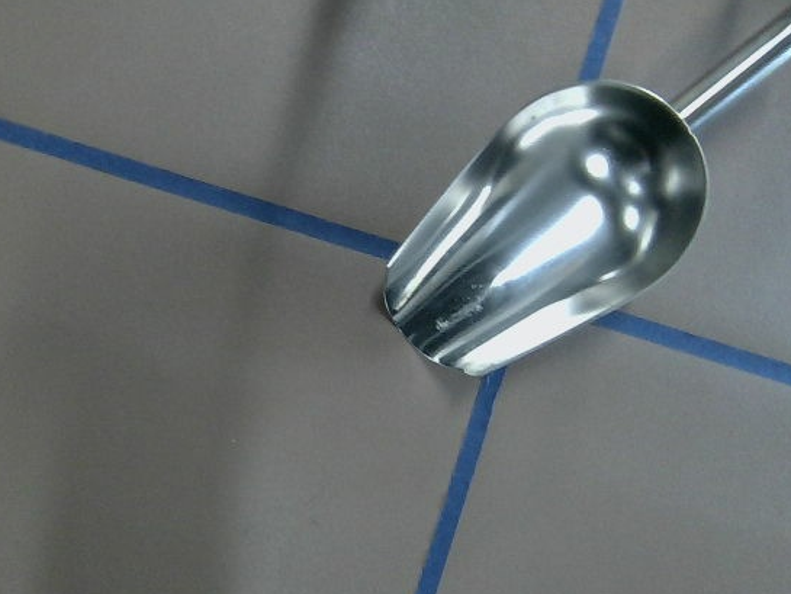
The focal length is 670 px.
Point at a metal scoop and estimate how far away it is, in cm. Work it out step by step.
Pixel: (582, 199)
Edges: (533, 104), (681, 251)
Apparent size = sqrt((681 - 533)^2 + (251 - 104)^2) = 209 px
Actual size ≈ 9.3 cm
Distance from the camera = focal length * actual size / apparent size = 670 * 9.3 / 209 = 29.8 cm
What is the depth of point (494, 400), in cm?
33.5
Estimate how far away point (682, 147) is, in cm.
29.2
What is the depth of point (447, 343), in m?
0.322
